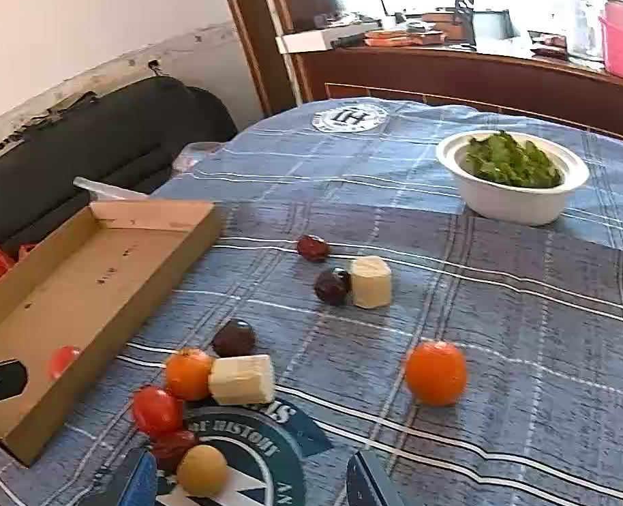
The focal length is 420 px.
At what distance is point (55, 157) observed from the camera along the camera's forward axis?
43.31 inches

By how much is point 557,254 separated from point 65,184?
124.4 centimetres

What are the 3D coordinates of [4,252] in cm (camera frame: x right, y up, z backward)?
(-86.7, 4.8, -97.6)

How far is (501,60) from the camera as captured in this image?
73.5cm

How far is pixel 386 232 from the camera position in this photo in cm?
37.7

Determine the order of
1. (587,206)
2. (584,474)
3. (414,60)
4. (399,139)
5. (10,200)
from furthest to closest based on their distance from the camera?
(10,200)
(414,60)
(399,139)
(587,206)
(584,474)

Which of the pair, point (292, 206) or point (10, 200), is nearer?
point (292, 206)

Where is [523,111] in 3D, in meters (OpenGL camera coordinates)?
(0.437, 0.310, -0.754)

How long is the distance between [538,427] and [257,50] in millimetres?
1538

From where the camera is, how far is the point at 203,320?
0.317 m

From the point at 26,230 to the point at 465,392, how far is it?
122.3cm

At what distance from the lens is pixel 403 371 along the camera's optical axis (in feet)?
0.807

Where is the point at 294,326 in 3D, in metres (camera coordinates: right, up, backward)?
(-0.012, -0.052, -0.297)

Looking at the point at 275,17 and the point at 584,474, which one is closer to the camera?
the point at 584,474

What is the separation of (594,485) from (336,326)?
198mm

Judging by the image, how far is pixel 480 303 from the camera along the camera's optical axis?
284mm

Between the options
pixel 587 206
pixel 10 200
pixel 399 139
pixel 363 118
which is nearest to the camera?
pixel 587 206

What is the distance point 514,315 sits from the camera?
0.883ft

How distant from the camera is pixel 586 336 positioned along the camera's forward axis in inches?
9.55

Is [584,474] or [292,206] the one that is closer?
[584,474]

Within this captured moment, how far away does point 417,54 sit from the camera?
2.895 ft

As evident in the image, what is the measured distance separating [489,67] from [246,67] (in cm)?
117.1

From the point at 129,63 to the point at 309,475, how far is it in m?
1.592
